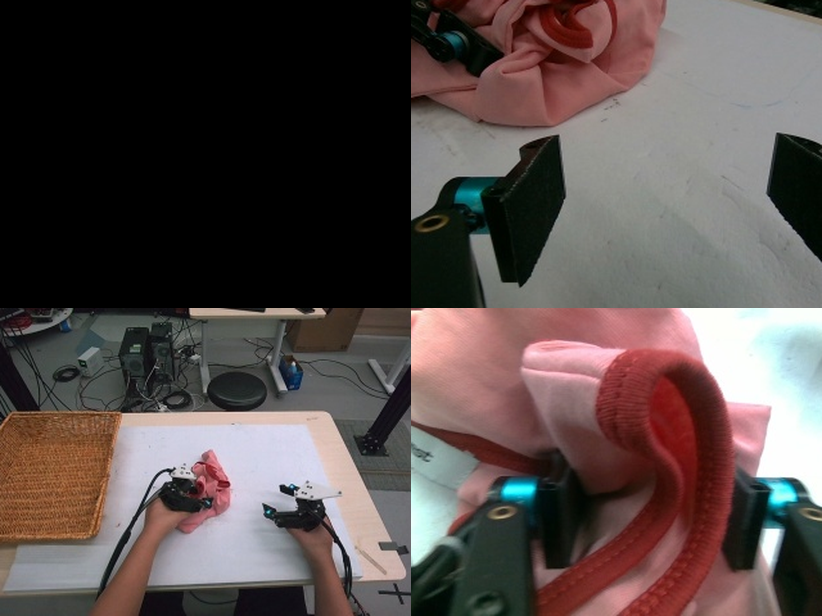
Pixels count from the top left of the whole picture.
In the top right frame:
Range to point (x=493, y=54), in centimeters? 18.4 centimeters
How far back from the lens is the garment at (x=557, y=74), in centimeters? 19.6 centimeters
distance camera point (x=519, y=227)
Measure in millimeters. 71 millimeters
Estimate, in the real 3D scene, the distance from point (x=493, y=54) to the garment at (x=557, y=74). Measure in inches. 1.6 inches
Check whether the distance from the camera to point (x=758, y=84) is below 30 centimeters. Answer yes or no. yes
